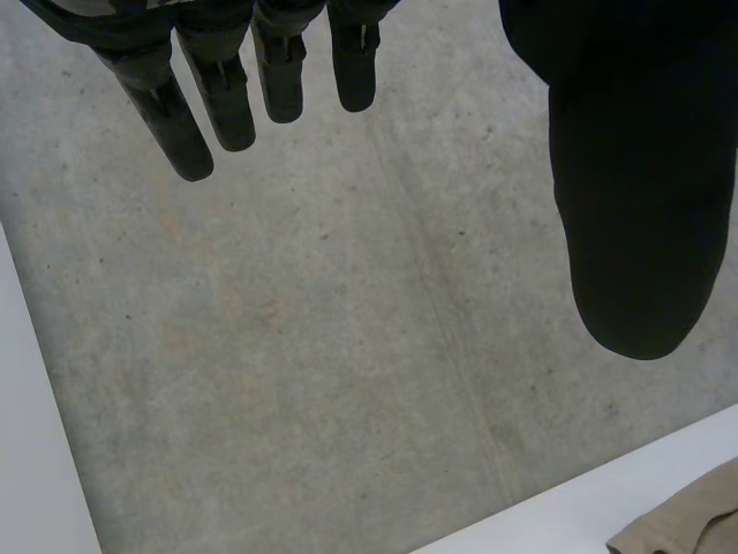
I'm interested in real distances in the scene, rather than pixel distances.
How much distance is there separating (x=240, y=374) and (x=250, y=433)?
88 mm

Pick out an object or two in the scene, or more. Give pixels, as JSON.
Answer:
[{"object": "shorts", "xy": [680, 525]}]

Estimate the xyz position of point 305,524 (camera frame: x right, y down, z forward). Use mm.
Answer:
(-96, 359, 662)

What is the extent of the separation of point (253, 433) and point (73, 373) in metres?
0.272

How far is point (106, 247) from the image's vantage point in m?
0.670

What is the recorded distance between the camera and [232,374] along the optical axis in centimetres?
67.2

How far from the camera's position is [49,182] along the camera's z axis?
67.1 centimetres

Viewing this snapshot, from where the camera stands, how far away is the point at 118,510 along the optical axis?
0.636m

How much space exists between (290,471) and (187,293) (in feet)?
1.003

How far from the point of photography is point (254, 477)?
66.1 cm

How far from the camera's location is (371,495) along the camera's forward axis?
26.68 inches

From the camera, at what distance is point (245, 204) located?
70.1 centimetres

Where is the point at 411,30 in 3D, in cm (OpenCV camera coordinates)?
(6.9, -42.4, 76.2)

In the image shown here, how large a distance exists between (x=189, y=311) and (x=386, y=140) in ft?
1.342

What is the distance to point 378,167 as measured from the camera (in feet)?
2.399
